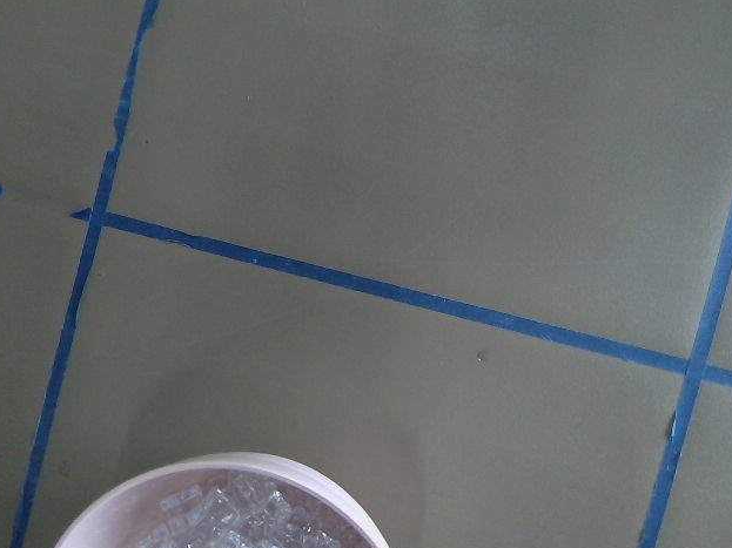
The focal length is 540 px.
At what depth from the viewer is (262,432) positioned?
1.183 ft

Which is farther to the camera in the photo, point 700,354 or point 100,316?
point 100,316

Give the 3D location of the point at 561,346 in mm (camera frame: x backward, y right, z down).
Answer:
(-346, 124, 46)

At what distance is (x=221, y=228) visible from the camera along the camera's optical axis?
362 mm

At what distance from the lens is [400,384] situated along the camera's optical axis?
354 mm

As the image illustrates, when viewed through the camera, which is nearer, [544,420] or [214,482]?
[214,482]

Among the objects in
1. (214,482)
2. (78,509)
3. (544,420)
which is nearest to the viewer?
(214,482)

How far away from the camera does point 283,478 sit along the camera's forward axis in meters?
0.265

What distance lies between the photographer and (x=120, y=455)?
368mm

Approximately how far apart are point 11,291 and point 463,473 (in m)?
0.330

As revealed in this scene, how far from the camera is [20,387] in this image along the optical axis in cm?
37.3

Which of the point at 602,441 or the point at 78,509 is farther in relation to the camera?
the point at 78,509

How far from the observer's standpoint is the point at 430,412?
1.156 feet

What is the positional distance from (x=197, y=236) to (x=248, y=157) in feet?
0.205

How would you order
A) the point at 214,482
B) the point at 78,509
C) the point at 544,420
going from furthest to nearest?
1. the point at 78,509
2. the point at 544,420
3. the point at 214,482

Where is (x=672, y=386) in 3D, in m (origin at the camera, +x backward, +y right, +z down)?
(-0.341, 0.192, 0.071)

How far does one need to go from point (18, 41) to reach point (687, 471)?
52.7 centimetres

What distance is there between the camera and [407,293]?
0.353 m

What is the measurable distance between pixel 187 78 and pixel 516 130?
22.0 cm

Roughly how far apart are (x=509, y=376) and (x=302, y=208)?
173 mm

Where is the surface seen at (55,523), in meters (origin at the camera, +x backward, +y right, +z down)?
(-0.372, -0.213, 0.172)

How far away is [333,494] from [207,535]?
9.6cm

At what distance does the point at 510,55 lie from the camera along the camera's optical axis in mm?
348
